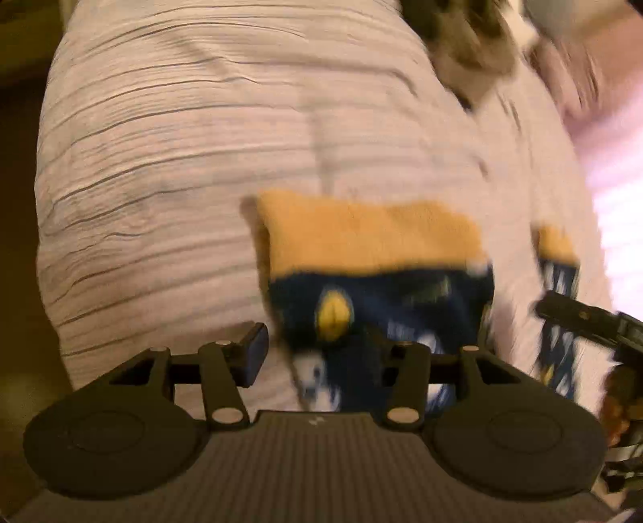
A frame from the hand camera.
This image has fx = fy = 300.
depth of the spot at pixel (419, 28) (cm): 25.0
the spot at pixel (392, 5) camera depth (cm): 22.7
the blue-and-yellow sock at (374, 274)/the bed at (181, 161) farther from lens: blue-and-yellow sock
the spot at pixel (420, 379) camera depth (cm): 7.4
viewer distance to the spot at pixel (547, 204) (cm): 45.1
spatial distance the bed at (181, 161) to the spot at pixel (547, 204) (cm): 60.9
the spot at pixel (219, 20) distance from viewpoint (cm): 16.5
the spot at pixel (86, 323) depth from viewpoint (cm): 11.7
